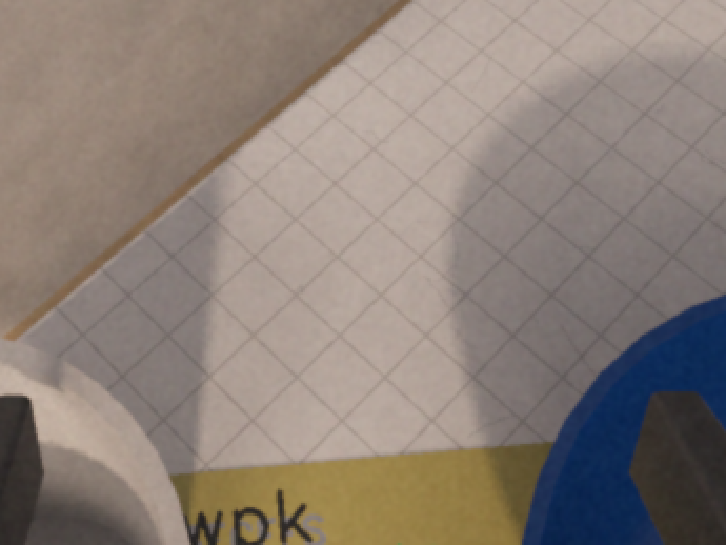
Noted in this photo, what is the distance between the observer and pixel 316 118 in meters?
0.25

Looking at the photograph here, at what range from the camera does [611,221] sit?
24.3 centimetres

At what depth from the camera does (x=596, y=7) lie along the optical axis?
27.0cm

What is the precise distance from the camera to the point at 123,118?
30.47 inches
